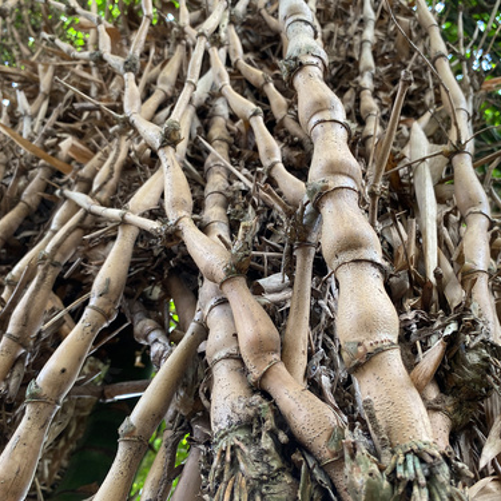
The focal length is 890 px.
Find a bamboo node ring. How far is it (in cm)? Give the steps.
Pixel: (364, 352)
Edges: (342, 358), (397, 344)
Size in the image = sqrt((397 - 342)^2 + (358 - 344)^2) = 57 px
True size: about 5.4 cm
Depth = focal length * true size / size in the image = 890 * 5.4 / 57 = 84.3 cm
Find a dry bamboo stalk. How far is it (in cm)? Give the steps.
Pixel: (213, 295)
Edges: (215, 103), (226, 429)
Size in the image = sqrt((226 - 215)^2 + (429 - 103)^2) = 326 px
True size: about 36.3 cm
Depth = focal length * true size / size in the image = 890 * 36.3 / 326 = 99.1 cm
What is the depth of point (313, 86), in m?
1.098
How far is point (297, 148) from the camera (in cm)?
139.2
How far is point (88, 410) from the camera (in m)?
1.578
